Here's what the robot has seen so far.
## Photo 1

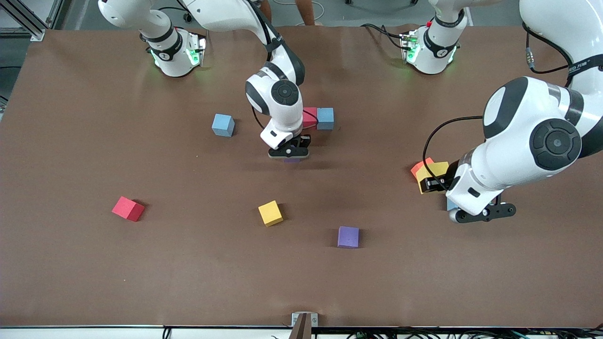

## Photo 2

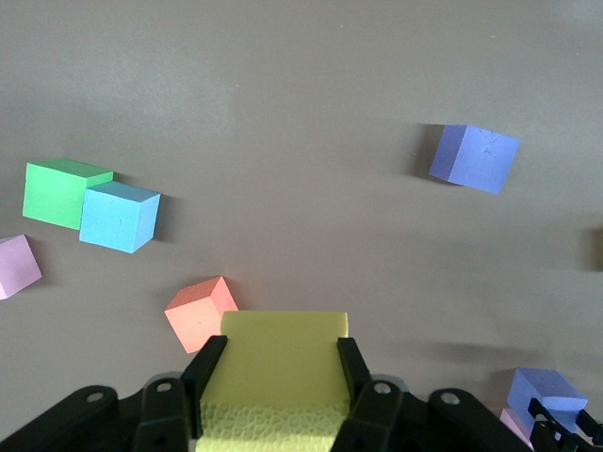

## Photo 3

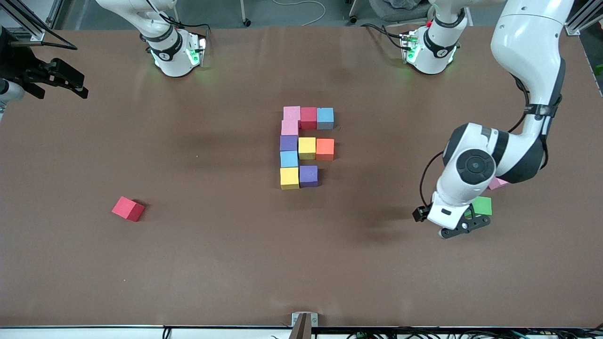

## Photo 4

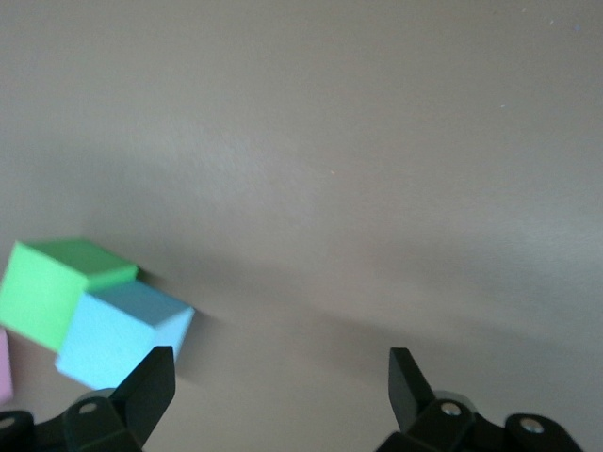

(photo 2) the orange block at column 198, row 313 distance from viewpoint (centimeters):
42.3
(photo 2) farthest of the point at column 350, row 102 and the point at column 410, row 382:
point at column 410, row 382
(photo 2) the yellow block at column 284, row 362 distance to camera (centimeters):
14.0
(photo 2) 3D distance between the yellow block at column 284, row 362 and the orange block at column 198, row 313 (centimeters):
30.9
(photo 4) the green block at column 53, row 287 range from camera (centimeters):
25.4
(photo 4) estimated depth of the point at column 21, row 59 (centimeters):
31.6
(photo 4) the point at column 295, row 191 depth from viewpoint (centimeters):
28.7
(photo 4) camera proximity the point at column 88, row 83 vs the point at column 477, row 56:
point at column 477, row 56
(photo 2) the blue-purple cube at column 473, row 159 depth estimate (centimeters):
38.0
